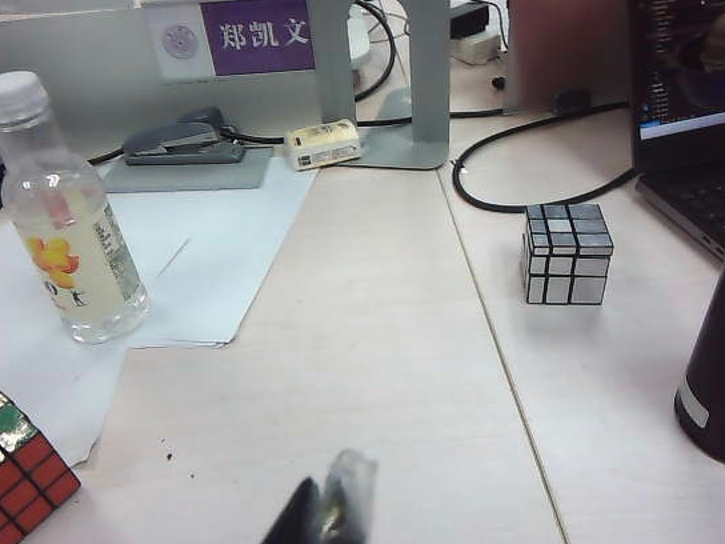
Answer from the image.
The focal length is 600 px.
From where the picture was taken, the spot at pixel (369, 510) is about 357 mm away.
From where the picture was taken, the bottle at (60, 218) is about 418 mm away.
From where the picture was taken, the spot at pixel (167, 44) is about 659 mm away.
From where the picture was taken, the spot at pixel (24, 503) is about 352 mm away.
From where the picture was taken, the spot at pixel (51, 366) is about 467 mm away.
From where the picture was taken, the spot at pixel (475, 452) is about 380 mm away.
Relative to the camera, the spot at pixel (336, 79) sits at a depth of 684 mm.
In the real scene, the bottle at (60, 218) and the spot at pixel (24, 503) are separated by 180 mm, point to point.
